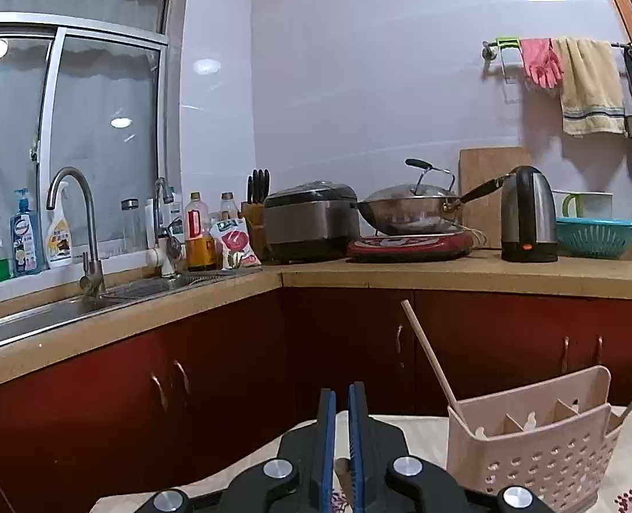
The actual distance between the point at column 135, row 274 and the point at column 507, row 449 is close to 119.1 cm.
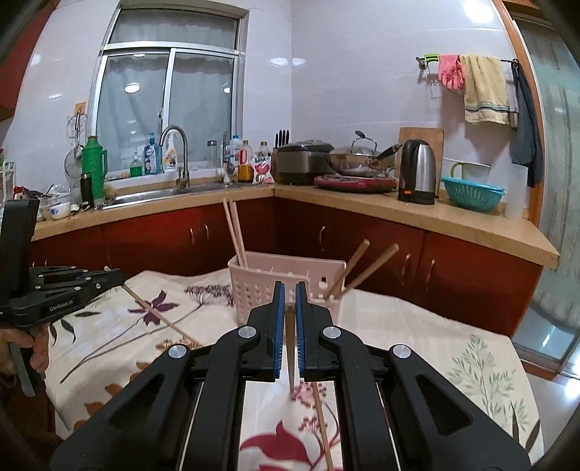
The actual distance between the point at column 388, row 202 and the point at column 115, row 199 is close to 128.5 cm.
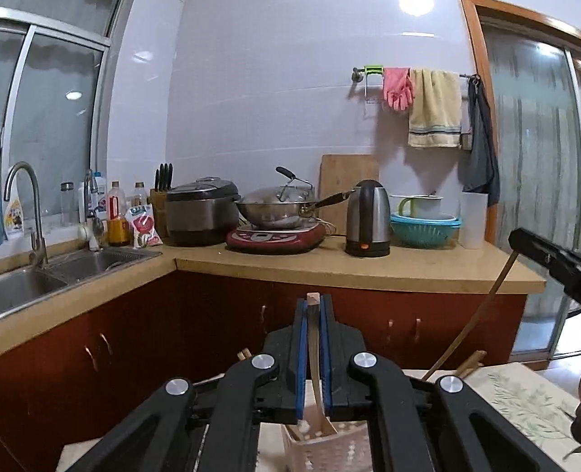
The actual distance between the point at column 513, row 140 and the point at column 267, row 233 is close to 141.6 cm.
